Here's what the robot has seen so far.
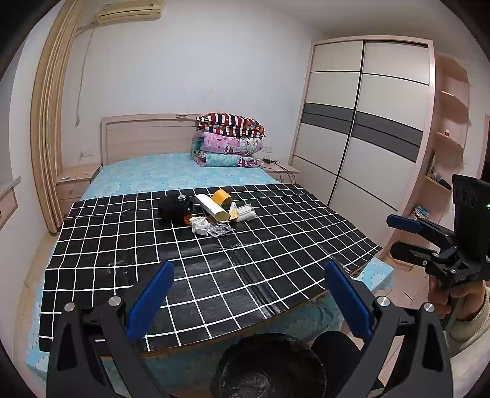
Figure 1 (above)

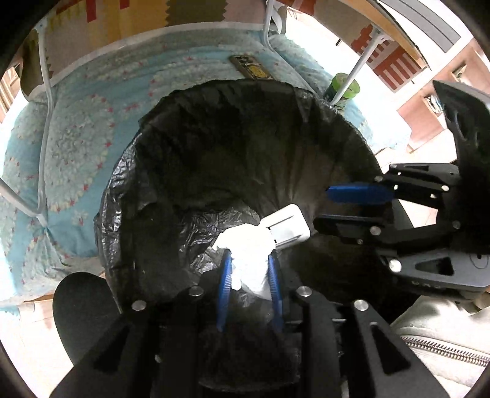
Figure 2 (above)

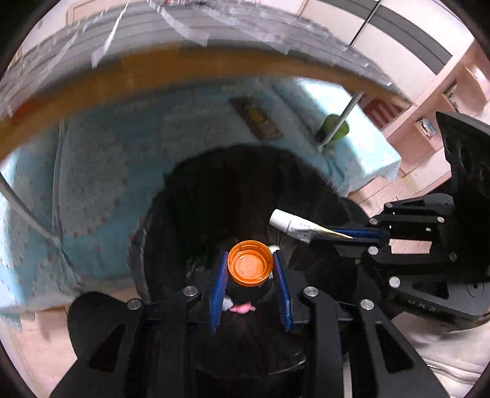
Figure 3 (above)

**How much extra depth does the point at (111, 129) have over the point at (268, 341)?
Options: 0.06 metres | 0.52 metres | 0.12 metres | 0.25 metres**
0.12 metres

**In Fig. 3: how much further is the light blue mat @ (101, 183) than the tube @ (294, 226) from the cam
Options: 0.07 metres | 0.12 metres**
0.12 metres

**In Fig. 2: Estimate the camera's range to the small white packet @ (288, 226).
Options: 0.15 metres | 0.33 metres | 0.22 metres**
0.15 metres

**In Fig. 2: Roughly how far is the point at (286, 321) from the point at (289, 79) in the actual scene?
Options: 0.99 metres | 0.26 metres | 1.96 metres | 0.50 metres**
0.50 metres

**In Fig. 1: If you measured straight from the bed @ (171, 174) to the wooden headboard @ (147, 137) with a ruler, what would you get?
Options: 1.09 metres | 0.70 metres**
0.70 metres

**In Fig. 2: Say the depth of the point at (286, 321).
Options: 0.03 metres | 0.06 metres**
0.06 metres

